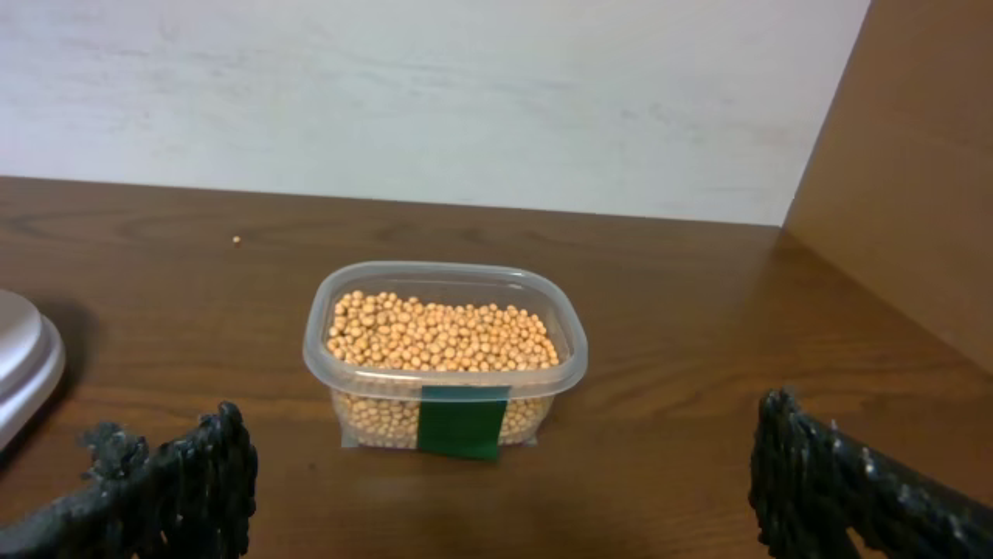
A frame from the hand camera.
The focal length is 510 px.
### For the white scale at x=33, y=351, what's the left/right correction for the gripper?
Left 10.2 inches.

### What's the range from the camera to the white scale?
Approximately 11.1 inches.

